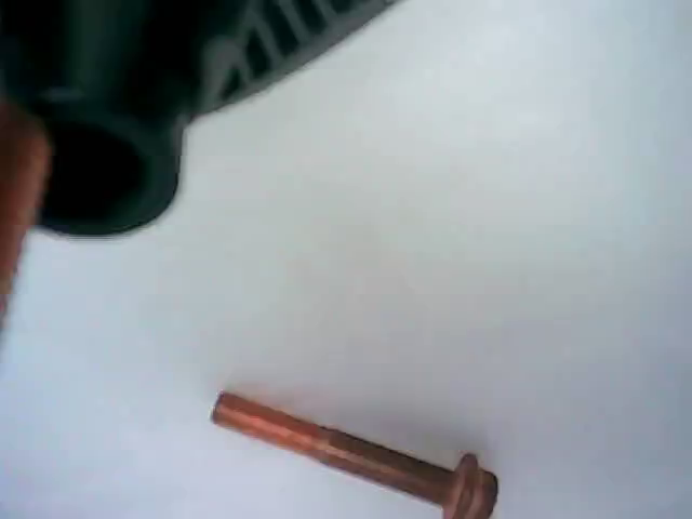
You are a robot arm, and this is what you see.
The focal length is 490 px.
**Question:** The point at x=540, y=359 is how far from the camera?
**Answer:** 12.4 cm

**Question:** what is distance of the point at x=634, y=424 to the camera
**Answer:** 12.6 cm

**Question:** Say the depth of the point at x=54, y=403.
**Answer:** 13.6 cm

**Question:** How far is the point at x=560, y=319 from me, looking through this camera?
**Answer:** 12.0 cm

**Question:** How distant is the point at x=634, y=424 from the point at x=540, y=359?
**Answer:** 3.1 cm

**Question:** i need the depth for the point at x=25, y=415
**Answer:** 13.8 cm

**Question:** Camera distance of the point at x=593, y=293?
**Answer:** 11.6 cm

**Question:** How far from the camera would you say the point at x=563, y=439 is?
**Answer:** 13.0 cm

